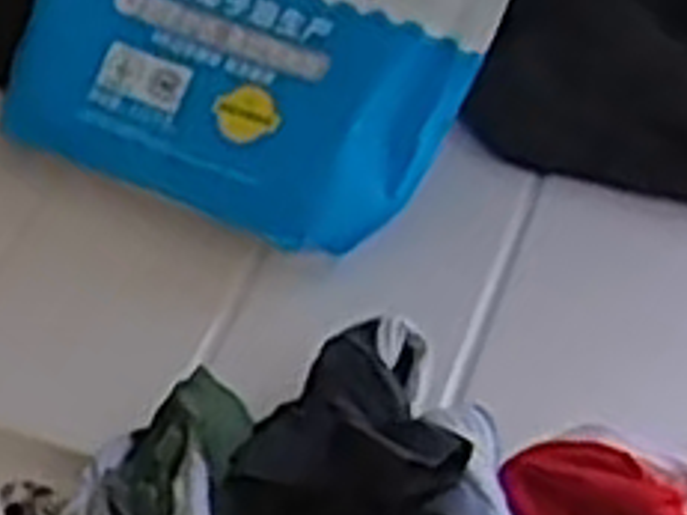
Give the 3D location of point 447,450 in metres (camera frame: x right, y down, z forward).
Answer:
(0.046, 0.085, 0.758)

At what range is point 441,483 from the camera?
2.452 feet

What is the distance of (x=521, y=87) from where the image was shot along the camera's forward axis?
1053 mm

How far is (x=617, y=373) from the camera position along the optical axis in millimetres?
1075

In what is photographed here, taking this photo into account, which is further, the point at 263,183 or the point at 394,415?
the point at 263,183

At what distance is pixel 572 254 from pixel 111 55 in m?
0.304

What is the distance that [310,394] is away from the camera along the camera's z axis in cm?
80.4

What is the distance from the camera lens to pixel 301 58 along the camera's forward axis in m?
0.953

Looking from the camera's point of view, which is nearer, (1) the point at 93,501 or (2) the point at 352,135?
(1) the point at 93,501

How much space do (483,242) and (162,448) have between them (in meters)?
0.336

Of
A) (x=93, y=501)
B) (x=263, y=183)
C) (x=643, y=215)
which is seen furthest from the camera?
(x=643, y=215)

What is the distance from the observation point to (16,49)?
1.028 m

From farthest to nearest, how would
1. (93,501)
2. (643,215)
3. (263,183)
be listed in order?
1. (643,215)
2. (263,183)
3. (93,501)

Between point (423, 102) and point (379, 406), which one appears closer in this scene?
point (379, 406)

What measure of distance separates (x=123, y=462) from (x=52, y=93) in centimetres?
25.7

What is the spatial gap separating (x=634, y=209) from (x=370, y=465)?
35.1cm

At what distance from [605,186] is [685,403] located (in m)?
0.147

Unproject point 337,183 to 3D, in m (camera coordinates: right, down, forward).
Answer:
(-0.003, -0.041, 0.944)

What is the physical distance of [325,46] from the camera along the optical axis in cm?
94.9

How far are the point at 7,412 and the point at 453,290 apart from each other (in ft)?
1.076

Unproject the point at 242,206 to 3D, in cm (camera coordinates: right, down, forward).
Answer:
(-5.5, -2.7, 93.7)

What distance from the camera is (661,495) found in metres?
0.772

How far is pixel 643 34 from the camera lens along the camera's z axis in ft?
3.616
